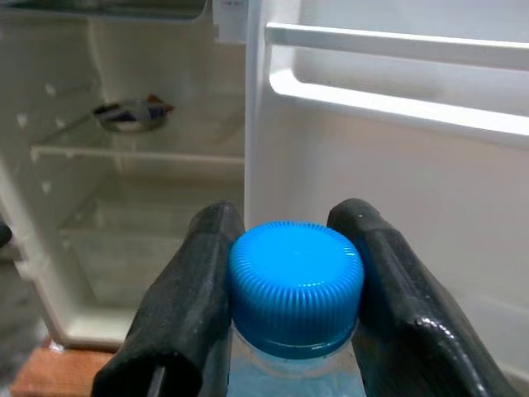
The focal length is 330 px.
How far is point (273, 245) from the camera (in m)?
0.07
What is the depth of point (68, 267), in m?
0.69
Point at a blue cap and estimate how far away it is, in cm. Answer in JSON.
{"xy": [296, 272], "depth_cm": 6.7}
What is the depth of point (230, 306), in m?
0.07
